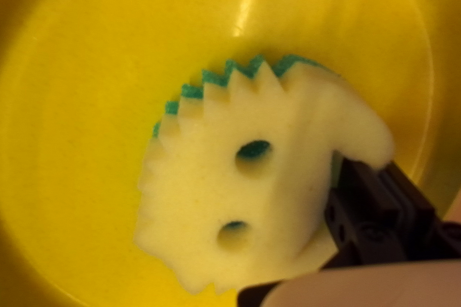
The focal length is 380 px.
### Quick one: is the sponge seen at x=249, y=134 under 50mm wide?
No

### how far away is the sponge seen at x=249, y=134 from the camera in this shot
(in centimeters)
About 13.4cm

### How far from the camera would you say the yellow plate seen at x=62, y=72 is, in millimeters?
About 149mm

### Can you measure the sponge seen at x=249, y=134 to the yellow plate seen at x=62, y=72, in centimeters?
About 7.8cm

